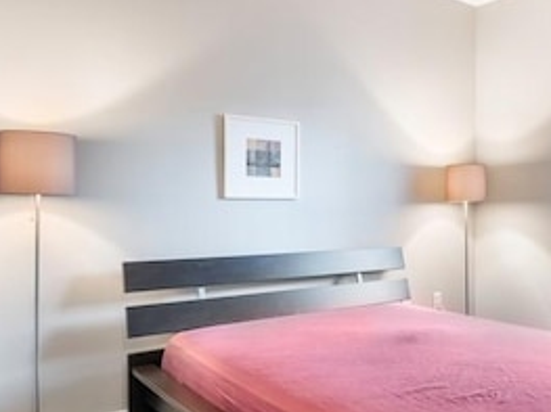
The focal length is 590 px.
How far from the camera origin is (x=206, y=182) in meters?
3.44

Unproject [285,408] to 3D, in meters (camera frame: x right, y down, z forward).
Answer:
(0.05, 0.68, 1.99)

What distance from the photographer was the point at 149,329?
313 cm

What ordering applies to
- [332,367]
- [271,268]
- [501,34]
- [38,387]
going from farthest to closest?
[501,34]
[271,268]
[38,387]
[332,367]

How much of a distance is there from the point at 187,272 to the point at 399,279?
1.52m

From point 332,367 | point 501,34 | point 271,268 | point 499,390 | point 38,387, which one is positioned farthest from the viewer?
point 501,34

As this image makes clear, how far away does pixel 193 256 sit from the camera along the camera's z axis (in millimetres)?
3393

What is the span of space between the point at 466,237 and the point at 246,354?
8.10 ft

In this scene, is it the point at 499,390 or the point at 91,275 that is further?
the point at 91,275

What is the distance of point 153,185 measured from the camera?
3304mm

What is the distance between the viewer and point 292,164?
3.68m

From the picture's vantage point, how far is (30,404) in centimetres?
302

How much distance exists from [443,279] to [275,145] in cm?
172

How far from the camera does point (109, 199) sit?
10.5 feet

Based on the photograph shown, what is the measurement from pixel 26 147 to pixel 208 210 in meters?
1.03

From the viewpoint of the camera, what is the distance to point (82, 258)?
124 inches

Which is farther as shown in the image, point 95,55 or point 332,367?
point 95,55

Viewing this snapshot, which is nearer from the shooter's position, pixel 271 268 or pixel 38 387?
pixel 38 387

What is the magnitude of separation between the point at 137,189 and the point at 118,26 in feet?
2.73

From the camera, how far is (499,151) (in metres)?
4.32

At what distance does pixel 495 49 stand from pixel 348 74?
1.34m

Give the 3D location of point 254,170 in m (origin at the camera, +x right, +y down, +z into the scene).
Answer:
(-0.09, -0.21, 3.56)

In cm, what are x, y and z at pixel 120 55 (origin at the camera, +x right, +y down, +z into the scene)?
(-74, -76, 326)
